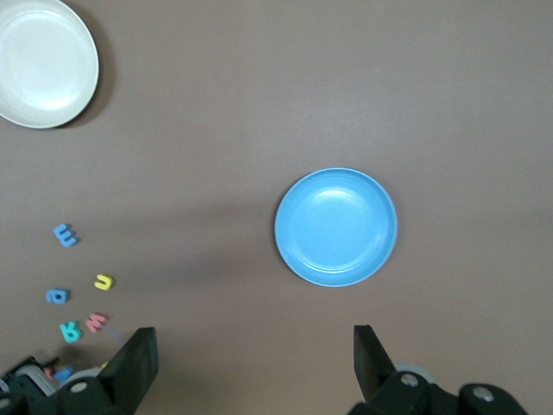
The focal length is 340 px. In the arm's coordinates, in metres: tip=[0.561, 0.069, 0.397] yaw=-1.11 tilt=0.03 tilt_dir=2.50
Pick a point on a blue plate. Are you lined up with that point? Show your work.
Blue plate: at (337, 218)
Going straight down, the gripper lands at: (275, 215)
Error right in the image ≈ 0.103 m
Error up in the image ≈ -0.009 m
Image right, in the arm's axes = (cos(yaw), sin(yaw)) = (cos(-1.11), sin(-1.11)) = (0.445, -0.896)
Image up, in the arm's axes = (-sin(yaw), cos(yaw)) = (0.896, 0.445)
Move = error right * image right + error up * image up = 0.103 * (0.445, -0.896) + (-0.009) * (0.896, 0.445) = (0.038, -0.096) m
Target = tip + move = (0.561, 0.069) + (0.038, -0.096) = (0.599, -0.027) m
Distance to move = sqrt(0.038^2 + (-0.096)^2) = 0.103 m
Lined up (within 0.02 m)? 0.103 >= 0.02, so no
